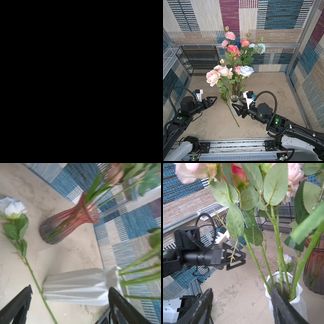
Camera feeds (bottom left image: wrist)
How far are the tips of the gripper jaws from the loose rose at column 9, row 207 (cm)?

26 cm

